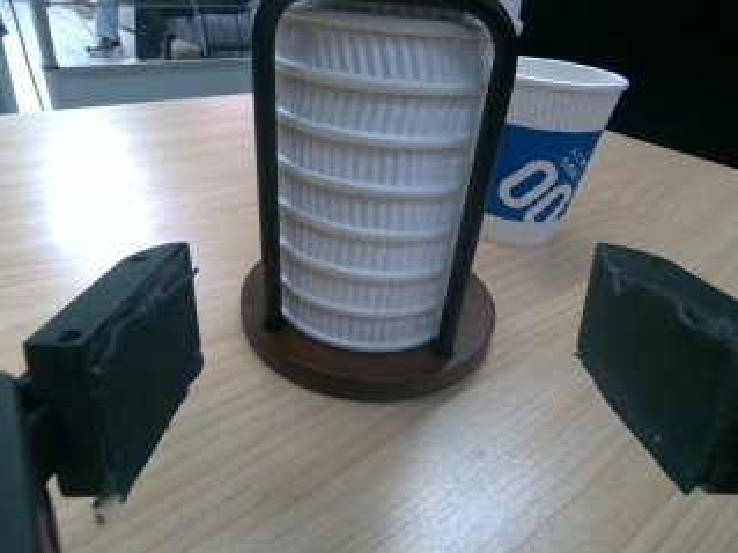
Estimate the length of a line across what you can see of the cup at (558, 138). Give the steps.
Physical size ~ 10.5 cm
Endpoints: (534, 243), (575, 65)
Size in pixels = sqrt((575 - 534)**2 + (243 - 65)**2) = 183 px
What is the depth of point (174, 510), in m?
0.14
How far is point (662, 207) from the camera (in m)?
0.35
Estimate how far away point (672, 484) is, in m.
0.16
